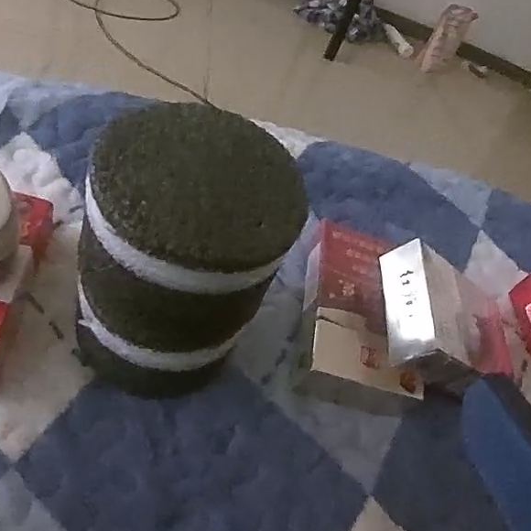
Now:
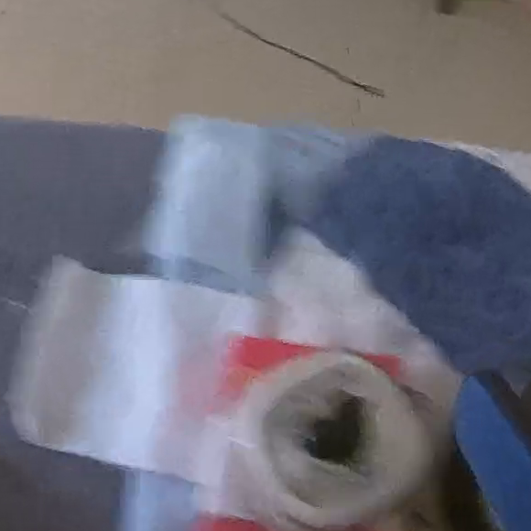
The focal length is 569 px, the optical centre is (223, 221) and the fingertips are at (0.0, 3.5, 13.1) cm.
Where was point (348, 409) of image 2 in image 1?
out of view
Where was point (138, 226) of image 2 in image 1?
out of view
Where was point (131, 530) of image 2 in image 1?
out of view
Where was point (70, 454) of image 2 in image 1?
out of view
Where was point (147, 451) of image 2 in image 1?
out of view
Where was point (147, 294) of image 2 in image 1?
out of view
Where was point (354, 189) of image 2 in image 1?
[68, 113]
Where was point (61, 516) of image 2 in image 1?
out of view
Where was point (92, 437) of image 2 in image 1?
out of view
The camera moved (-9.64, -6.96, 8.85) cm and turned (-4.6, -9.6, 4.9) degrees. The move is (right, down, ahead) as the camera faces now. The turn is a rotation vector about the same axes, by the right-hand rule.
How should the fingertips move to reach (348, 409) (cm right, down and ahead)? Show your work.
Match in image 1: out of view, so can't triangulate
Depth ≈ 13.4 cm
Right of the camera ≈ 3.1 cm
Down from the camera ≈ 4.7 cm
Offset = (right, down, depth) - fingertips = (3.1, 4.7, 13.4) - (0.0, 3.5, 13.1) = (3.1, 1.2, 0.3) cm
Between the fingers? maybe
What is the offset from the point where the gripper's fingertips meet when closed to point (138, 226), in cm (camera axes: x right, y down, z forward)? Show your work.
Match in image 1: out of view, so can't triangulate
Depth ≈ 22.1 cm
Right of the camera = (x - centre x) × depth / focal length = (138 - 223) × 22.1 / 569 = -3.3 cm
Down from the camera = (y - centre y) × depth / focal length = (226 - 221) × 22.1 / 569 = 0.2 cm
Offset = (right, down, depth) - fingertips = (-3.3, 0.2, 22.1) - (0.0, 3.5, 13.1) = (-3.3, -3.3, 9.0) cm
Between the fingers? no
